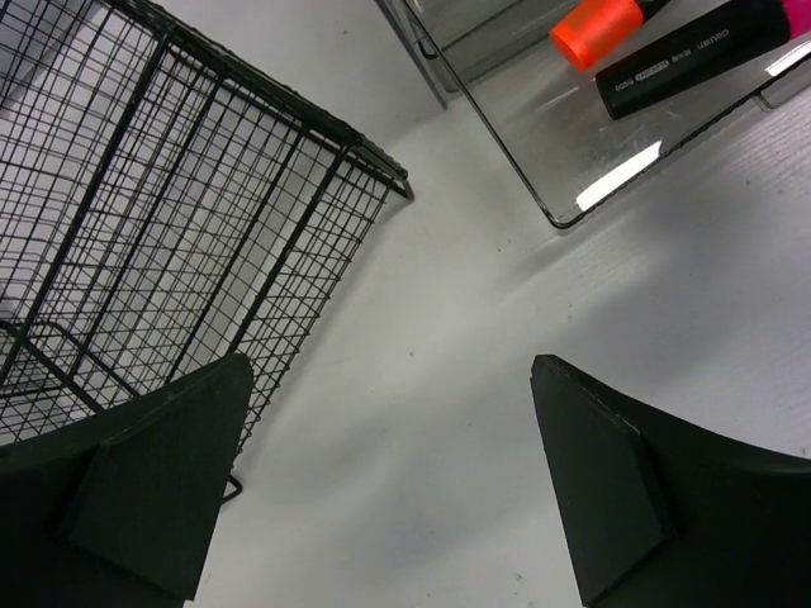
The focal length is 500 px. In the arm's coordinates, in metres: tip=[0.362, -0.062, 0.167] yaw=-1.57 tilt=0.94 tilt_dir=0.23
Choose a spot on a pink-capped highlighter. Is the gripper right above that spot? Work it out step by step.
Pink-capped highlighter: pixel (741, 31)
Going straight down, the gripper lands at: (480, 343)
Gap right in the image ~ 0.124 m
Gap up in the image ~ 0.135 m
Image right, in the arm's axes = (cos(yaw), sin(yaw)) = (cos(-1.57), sin(-1.57)) = (0.001, -1.000)
Image up, in the arm's axes = (-sin(yaw), cos(yaw)) = (1.000, 0.001)
Move = gap right * image right + gap up * image up = 0.124 * (0.001, -1.000) + 0.135 * (1.000, 0.001) = (0.135, -0.124) m
Goal = tip + move = (0.362, -0.062) + (0.135, -0.124) = (0.497, -0.186) m
Length of the move = sqrt(0.135**2 + (-0.124)**2) = 0.183 m
Lined up (within 0.02 m)? 0.183 >= 0.02, so no
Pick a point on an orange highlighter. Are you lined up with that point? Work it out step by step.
Orange highlighter: pixel (592, 31)
Going straight down, the gripper lands at: (480, 343)
Gap right in the image ~ 0.064 m
Gap up in the image ~ 0.144 m
Image right, in the arm's axes = (cos(yaw), sin(yaw)) = (cos(-1.57), sin(-1.57)) = (0.001, -1.000)
Image up, in the arm's axes = (-sin(yaw), cos(yaw)) = (1.000, 0.001)
Move = gap right * image right + gap up * image up = 0.064 * (0.001, -1.000) + 0.144 * (1.000, 0.001) = (0.144, -0.064) m
Goal = tip + move = (0.362, -0.062) + (0.144, -0.064) = (0.506, -0.126) m
Length of the move = sqrt(0.144**2 + (-0.064)**2) = 0.158 m
Lined up (within 0.02 m)? 0.158 >= 0.02, so no
